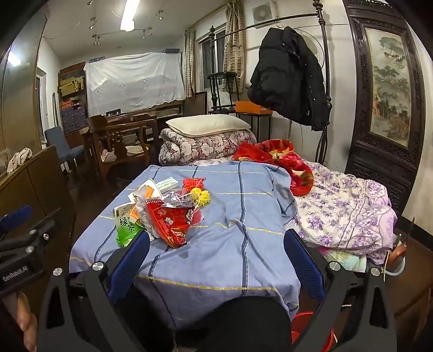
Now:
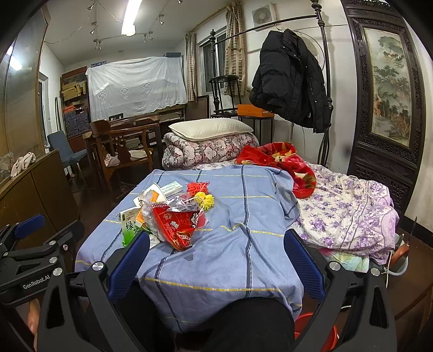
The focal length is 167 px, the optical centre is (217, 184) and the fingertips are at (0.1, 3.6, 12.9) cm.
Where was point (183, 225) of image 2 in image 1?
[177, 222]
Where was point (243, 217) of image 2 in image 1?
[239, 214]
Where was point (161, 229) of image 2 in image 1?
[156, 225]
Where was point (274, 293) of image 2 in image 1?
[270, 292]
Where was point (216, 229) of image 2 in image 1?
[212, 226]
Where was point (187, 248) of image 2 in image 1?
[181, 246]
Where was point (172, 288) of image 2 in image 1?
[166, 286]
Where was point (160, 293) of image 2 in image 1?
[155, 290]
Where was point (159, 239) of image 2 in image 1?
[154, 236]
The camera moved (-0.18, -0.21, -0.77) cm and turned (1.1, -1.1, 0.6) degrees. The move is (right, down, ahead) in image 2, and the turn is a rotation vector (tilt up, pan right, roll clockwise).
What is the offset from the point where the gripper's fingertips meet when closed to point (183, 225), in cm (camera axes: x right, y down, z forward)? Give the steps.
Match in image 1: (177, 222)
Lens distortion: small
Corrected for the turn = (177, 222) rotated by (-1.1, 1.1, -0.6) degrees = (181, 226)
Shift in x = 181 - 183 = -2 px, too small to triangulate
Depth by eye ≈ 31.1 cm
Right of the camera ≈ -6.7 cm
Down from the camera ≈ 8.0 cm
Offset = (right, down, depth) - fingertips = (-6.7, 8.0, 31.1) - (0.1, 3.6, 12.9) = (-6.8, 4.4, 18.2) cm
If I closed now, would that point be between the fingertips? no
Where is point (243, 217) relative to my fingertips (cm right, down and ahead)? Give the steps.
Match in image 1: (239, 214)
Lens distortion: small
Corrected for the turn = (239, 214) rotated by (-1.1, 1.1, -0.6) degrees = (243, 217)
Shift in x = 243 - 243 = 0 px, too small to triangulate
Depth by eye ≈ 36.6 cm
Right of the camera ≈ 5.8 cm
Down from the camera ≈ 7.4 cm
Offset = (right, down, depth) - fingertips = (5.8, 7.4, 36.6) - (0.1, 3.6, 12.9) = (5.7, 3.8, 23.7) cm
If I closed now, would that point be between the fingertips? no
